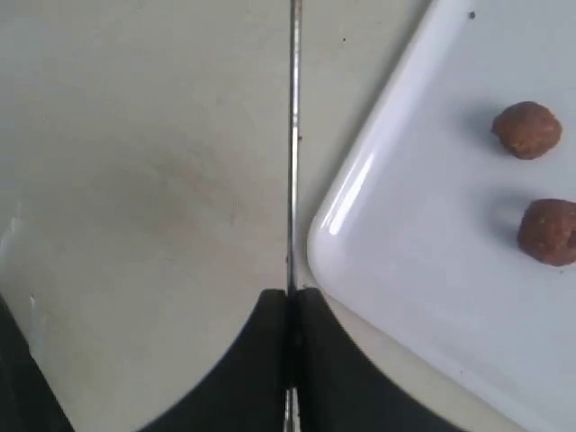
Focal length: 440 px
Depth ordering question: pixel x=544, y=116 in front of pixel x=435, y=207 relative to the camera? yep
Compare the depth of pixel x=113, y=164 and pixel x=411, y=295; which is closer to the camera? pixel x=411, y=295
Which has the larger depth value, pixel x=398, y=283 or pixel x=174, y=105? pixel x=174, y=105
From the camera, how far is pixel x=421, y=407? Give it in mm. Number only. 68
